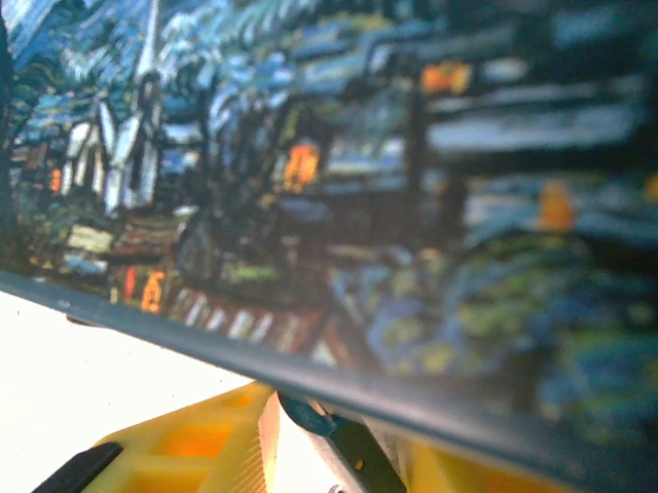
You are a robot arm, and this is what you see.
How much farther into the scene does the surface at (270, 433) lie than the surface at (70, 115)?
Answer: Seen from the camera, the surface at (270, 433) lies further off than the surface at (70, 115) by about 0.036 m.
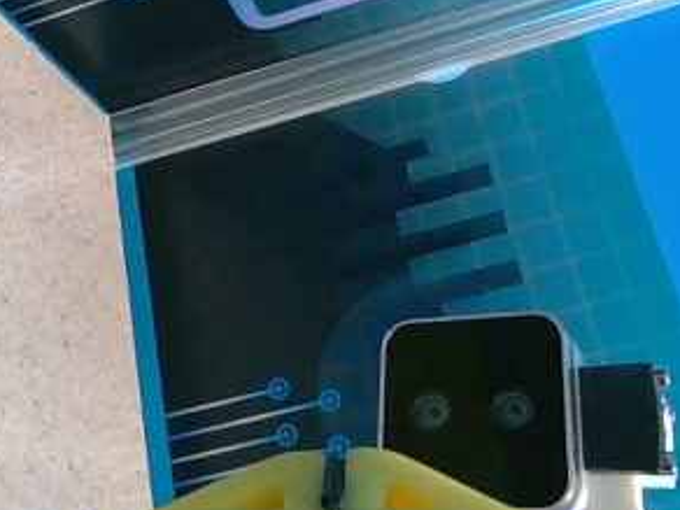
How much farther into the scene does the surface at (338, 245) lie than the surface at (462, 341)?
Answer: Seen from the camera, the surface at (338, 245) lies further off than the surface at (462, 341) by about 0.562 m.
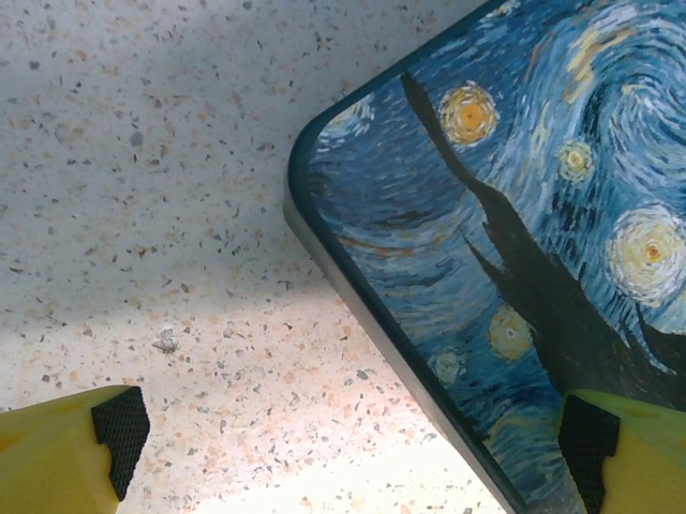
How much farther into the scene does the surface at (206, 256) lie than the surface at (379, 167)?
Answer: Seen from the camera, the surface at (206, 256) lies further off than the surface at (379, 167) by about 0.063 m.
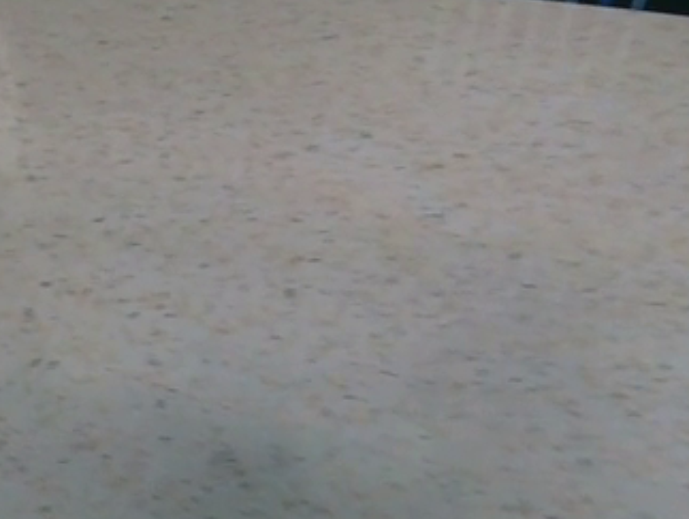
How much farther into the scene does the surface at (357, 178) lie than the surface at (434, 413)?
Answer: Seen from the camera, the surface at (357, 178) lies further off than the surface at (434, 413) by about 0.084 m.
